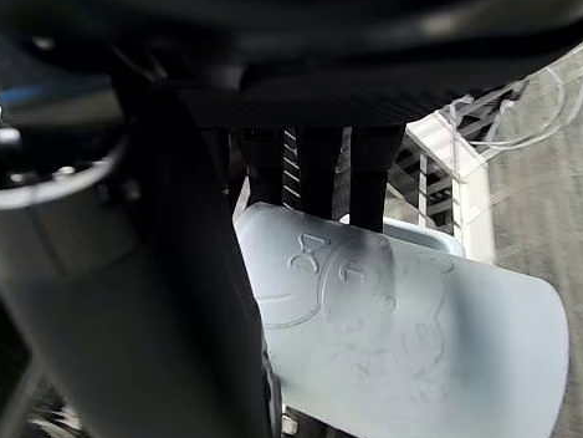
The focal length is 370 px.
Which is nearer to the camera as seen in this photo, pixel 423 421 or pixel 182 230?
pixel 182 230

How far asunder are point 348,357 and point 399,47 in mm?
80

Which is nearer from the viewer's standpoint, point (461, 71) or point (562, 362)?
point (461, 71)

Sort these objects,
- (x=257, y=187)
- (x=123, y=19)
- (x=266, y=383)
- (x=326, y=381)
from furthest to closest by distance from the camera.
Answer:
(x=257, y=187)
(x=326, y=381)
(x=266, y=383)
(x=123, y=19)

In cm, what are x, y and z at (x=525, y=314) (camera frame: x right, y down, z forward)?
(6.5, 2.7, 10.3)

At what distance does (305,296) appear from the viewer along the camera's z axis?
0.112m

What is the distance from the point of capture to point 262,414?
0.239ft

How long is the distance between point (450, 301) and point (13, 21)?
0.110 m

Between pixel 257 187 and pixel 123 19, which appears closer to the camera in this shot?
pixel 123 19

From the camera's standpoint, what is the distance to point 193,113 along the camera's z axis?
79mm

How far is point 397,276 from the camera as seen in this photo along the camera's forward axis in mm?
111

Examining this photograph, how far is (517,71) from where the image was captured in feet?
0.204

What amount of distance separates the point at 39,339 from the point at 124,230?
0.064ft

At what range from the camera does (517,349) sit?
98mm

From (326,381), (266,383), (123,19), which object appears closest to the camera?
(123,19)

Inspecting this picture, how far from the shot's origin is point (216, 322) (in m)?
0.059

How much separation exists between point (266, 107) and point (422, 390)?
0.083 metres

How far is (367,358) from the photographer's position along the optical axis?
0.102 m

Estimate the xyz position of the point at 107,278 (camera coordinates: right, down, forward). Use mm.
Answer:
(-23, 8, 47)

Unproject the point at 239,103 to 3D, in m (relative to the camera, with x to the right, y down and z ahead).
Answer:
(-0.011, -0.024, 0.080)

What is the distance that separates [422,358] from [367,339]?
15mm

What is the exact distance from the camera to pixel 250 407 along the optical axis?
0.222ft
